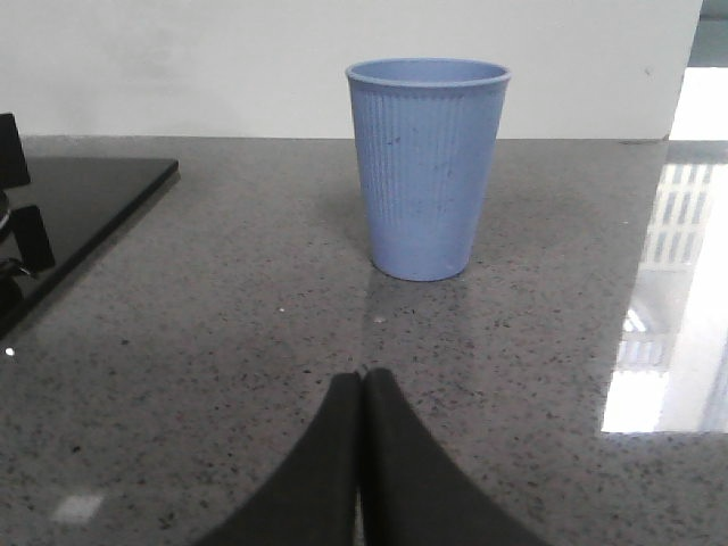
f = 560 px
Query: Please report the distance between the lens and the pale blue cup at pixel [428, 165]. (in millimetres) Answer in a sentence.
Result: The z-distance from the camera to the pale blue cup at pixel [428, 165] is 268 millimetres.
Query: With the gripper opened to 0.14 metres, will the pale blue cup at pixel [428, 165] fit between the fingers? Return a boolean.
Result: true
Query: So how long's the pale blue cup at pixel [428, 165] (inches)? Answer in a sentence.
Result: In real life, the pale blue cup at pixel [428, 165] is about 4.9 inches long.
